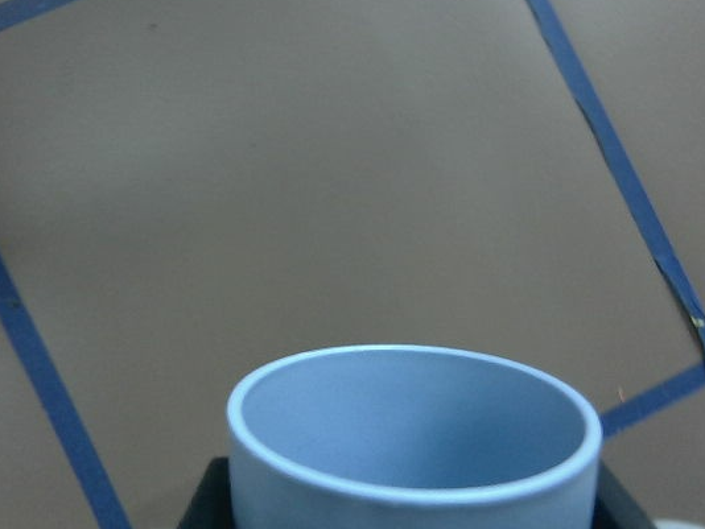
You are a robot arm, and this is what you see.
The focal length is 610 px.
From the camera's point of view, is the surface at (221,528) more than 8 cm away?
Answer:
yes
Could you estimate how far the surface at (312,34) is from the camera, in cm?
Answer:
24.2 cm
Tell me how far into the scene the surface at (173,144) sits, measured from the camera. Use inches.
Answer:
9.2 in
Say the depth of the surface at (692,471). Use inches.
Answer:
9.9 in
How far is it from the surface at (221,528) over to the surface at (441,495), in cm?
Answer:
5.3 cm
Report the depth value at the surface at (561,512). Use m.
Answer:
0.115 m
